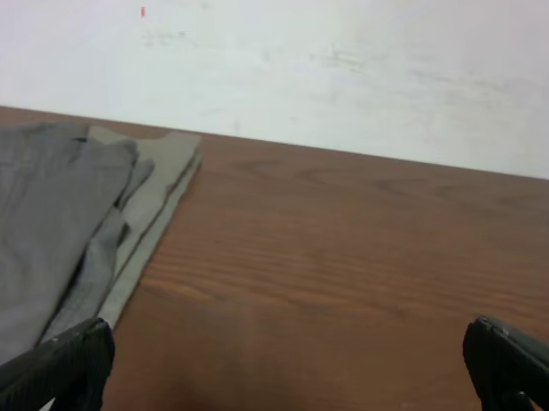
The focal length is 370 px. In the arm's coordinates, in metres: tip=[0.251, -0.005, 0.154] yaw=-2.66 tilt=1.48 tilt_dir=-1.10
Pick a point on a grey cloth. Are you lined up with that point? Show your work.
Grey cloth: at (24, 185)
Going straight down, the gripper lands: below the picture
Gap right in the picture ≈ -0.242 m
Gap up in the picture ≈ 0.250 m
Picture right, in the arm's axes = (cos(yaw), sin(yaw)) = (cos(-2.66), sin(-2.66)) = (-0.886, -0.463)
Picture up, in the arm's axes = (-sin(yaw), cos(yaw)) = (0.463, -0.886)
Move = gap right × picture right + gap up × picture up = -0.242 × (-0.886, -0.463) + 0.250 × (0.463, -0.886) = (0.330, -0.109) m
Goal = tip + move = (0.251, -0.005) + (0.330, -0.109) = (0.581, -0.114) m
Distance to move = √(0.330² + (-0.109)²) = 0.348 m
Lined up (within 0.02 m)? 0.348 ≥ 0.02, so no
